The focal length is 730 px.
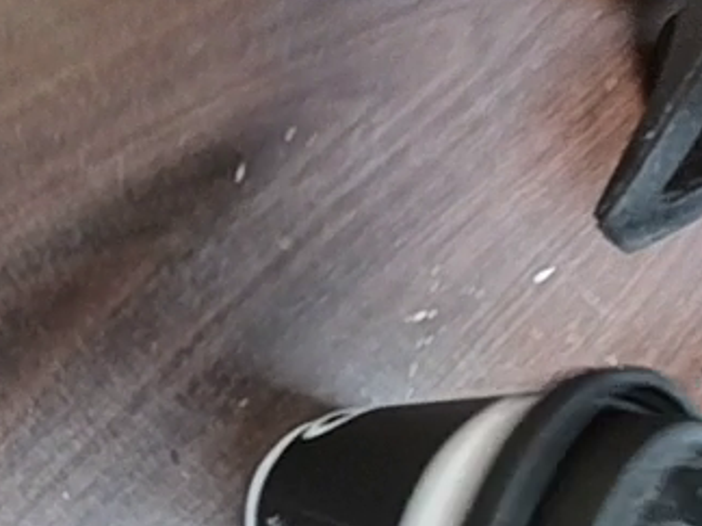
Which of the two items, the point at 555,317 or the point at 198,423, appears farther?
the point at 555,317

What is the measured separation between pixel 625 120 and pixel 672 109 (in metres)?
0.19

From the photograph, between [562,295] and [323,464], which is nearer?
[323,464]

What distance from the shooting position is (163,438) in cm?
19.0

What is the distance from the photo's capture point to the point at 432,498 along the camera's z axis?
0.12m

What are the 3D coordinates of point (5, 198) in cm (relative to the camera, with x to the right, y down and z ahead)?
(-9.1, -1.9, 17.8)

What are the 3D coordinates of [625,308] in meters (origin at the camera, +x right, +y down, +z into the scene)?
(0.117, 0.017, 0.296)

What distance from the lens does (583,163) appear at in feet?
0.97

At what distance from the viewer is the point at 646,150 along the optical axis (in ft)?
0.47

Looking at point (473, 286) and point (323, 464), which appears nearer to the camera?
point (323, 464)

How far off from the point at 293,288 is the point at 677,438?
0.423ft

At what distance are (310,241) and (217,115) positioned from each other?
4.8cm

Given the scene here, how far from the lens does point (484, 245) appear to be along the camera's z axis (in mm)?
258

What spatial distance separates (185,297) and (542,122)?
16.4cm

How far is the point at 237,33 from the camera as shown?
220mm

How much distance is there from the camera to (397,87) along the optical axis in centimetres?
24.9

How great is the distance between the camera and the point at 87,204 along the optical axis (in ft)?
0.62

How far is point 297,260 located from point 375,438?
0.07 meters

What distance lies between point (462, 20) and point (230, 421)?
0.17 metres

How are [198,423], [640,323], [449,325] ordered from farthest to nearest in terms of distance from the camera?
1. [640,323]
2. [449,325]
3. [198,423]

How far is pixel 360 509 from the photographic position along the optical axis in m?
0.14

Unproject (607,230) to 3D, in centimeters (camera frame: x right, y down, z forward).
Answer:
(5.6, -0.8, 15.4)

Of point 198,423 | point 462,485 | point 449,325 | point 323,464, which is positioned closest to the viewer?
point 462,485
